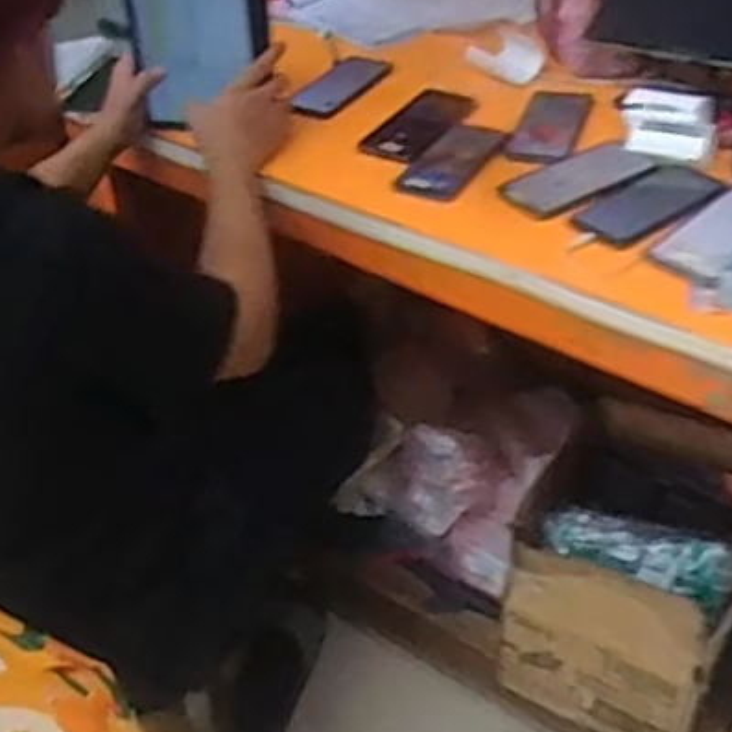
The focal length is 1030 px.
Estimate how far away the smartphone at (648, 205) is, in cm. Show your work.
Opposite edges: (587, 233), (704, 173)
Real size across the view ≈ 13.5 cm
Size in the image = √((704 - 587)² + (233 - 173)²) = 131 px
Distance from the camera = focal length · real size / size in the image = 1030 · 13.5 / 131 = 106.1 cm
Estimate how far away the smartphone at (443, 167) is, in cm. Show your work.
Opposite edges: (394, 187), (507, 136)
Real size across the view ≈ 14.0 cm
Size in the image = √((507 - 394)² + (187 - 136)²) = 124 px
Distance from the camera = focal length · real size / size in the image = 1030 · 14.0 / 124 = 116.3 cm
